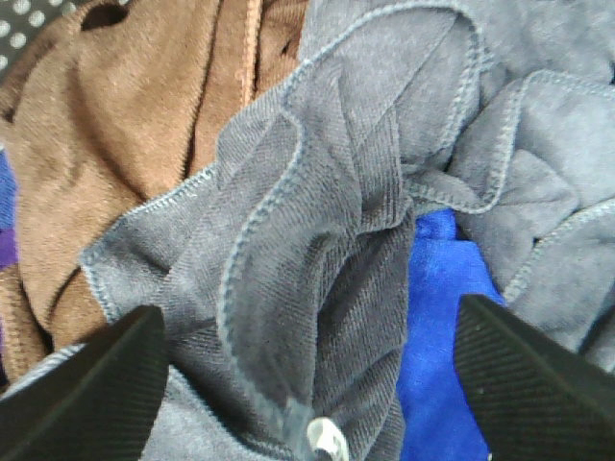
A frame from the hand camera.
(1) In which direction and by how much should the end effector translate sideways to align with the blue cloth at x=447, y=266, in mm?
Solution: Right 58 mm
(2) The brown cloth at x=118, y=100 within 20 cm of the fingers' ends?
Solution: Yes
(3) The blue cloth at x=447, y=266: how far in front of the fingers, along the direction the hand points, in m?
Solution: 0.069 m
